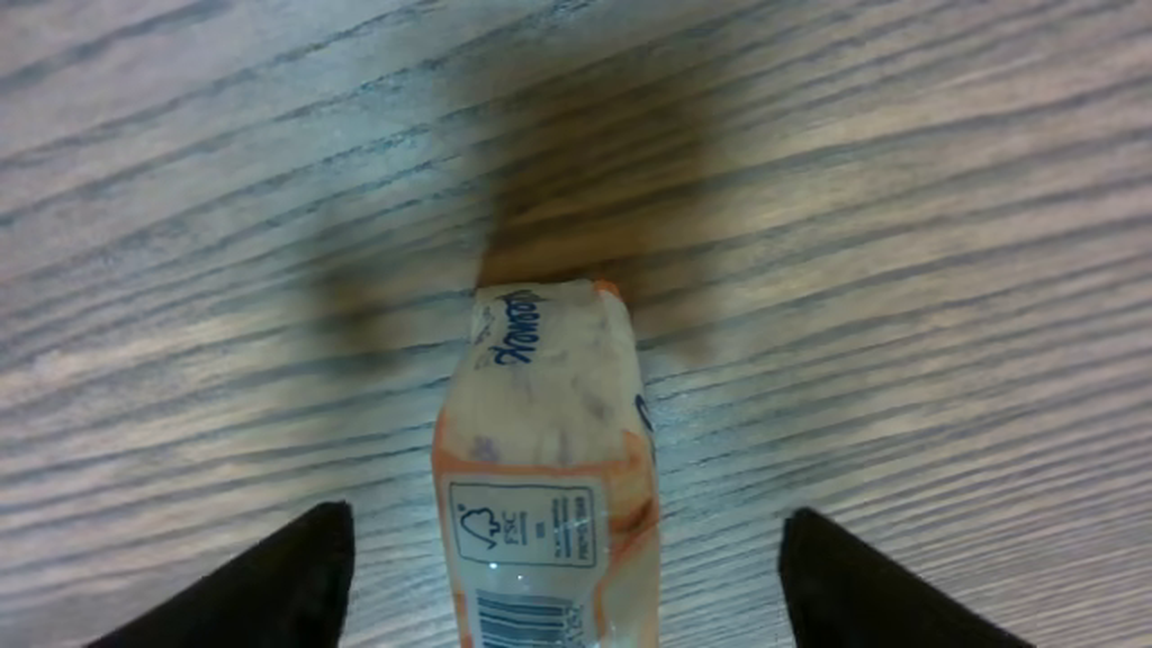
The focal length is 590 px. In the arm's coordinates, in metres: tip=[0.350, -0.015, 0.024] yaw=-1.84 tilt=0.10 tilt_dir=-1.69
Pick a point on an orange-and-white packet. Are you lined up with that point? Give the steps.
Orange-and-white packet: pixel (548, 470)
Spot straight below the gripper: (556, 430)
Gap right in the image ≈ -0.004 m
Gap up in the image ≈ 0.025 m (as if seen from straight overhead; perspective puts the point's pixel below the landing spot)
Image right, in the arm's axes = (cos(yaw), sin(yaw)) = (cos(-1.84), sin(-1.84)) = (-0.266, -0.964)
Image up, in the arm's axes = (-sin(yaw), cos(yaw)) = (0.964, -0.266)
Move = gap right × image right + gap up × image up = -0.004 × (-0.266, -0.964) + 0.025 × (0.964, -0.266) = (0.025, -0.003) m
Target = tip + move = (0.350, -0.015) + (0.025, -0.003) = (0.375, -0.018) m
Distance to move = √(0.025² + (-0.003)²) = 0.025 m
Lined up (within 0.02 m)? 0.025 ≥ 0.02, so no
